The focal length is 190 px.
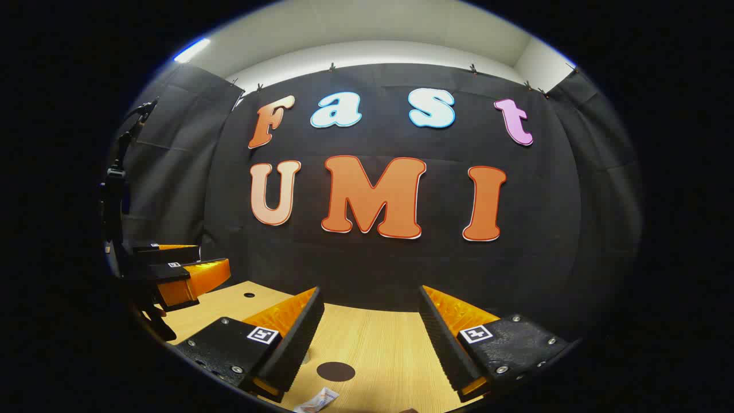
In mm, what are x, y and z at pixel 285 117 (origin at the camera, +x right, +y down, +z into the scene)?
(-336, -512, 630)

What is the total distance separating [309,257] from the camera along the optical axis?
642mm

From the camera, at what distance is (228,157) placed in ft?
2.295

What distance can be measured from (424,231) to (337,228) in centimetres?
27.5

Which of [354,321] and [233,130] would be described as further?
[233,130]

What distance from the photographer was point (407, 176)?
54.5cm

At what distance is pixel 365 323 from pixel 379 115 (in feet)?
2.573

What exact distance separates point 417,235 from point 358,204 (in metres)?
0.209

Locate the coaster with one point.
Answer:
(336, 371)

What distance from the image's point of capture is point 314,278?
64.6cm

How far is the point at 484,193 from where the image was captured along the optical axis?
49.6 cm

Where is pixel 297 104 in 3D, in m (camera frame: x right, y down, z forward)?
(-0.284, -0.581, 0.614)

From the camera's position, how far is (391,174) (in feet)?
1.817

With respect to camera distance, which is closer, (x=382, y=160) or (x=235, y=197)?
(x=382, y=160)

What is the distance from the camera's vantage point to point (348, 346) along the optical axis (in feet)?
1.287

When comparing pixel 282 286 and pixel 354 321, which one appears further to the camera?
pixel 282 286

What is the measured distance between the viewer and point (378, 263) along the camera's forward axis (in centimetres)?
58.9

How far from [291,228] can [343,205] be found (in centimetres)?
22.1
